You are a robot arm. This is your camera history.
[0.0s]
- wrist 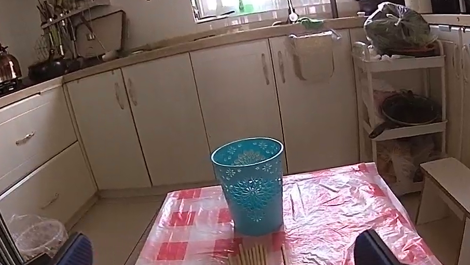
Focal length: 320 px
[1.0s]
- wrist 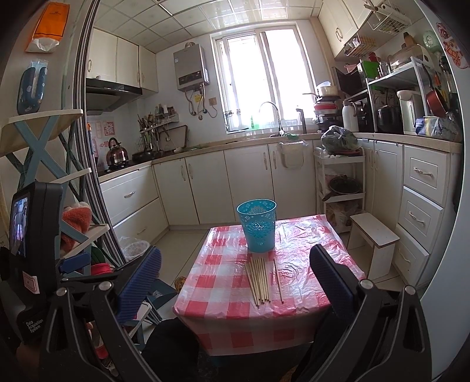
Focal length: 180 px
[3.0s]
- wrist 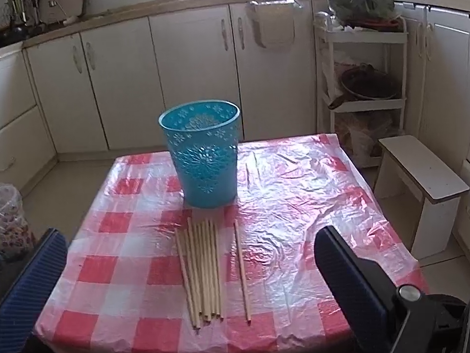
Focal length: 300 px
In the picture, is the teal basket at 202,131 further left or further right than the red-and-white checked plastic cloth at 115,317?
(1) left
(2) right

(2)

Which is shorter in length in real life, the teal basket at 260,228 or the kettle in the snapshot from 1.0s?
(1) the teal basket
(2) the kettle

(1)

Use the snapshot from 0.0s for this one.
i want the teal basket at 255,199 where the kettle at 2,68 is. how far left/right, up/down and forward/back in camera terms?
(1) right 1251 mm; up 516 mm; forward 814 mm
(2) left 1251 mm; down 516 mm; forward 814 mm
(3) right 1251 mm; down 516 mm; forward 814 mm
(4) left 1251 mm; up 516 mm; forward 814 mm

(4)

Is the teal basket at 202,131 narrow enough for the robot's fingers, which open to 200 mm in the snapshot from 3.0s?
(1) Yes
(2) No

(1)

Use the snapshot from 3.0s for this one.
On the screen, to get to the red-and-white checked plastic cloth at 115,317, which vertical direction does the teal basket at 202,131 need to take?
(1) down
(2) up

(1)

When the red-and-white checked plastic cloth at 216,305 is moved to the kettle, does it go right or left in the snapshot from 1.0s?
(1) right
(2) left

(2)

